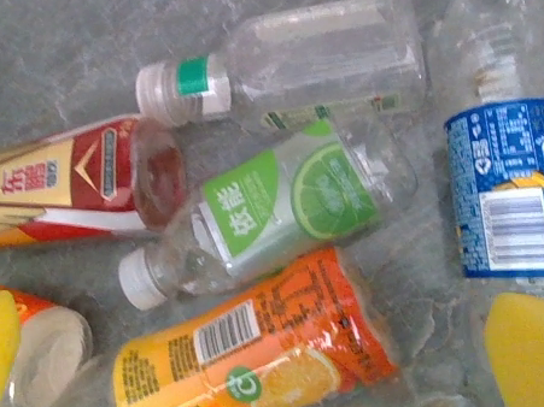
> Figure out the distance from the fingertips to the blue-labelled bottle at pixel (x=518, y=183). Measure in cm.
15.4
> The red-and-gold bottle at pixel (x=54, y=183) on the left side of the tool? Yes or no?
Yes
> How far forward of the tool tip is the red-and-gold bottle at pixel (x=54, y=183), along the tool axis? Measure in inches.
5.9
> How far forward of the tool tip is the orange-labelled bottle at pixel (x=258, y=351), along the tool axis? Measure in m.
0.077
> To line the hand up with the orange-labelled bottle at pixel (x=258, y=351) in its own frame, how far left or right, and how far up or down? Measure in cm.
right 0.3, then down 10.4
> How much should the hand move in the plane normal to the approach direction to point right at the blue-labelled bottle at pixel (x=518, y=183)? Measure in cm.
right 11.2, then down 3.2
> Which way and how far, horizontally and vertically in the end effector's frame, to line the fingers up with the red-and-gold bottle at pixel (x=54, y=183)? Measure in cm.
left 10.7, then down 6.2
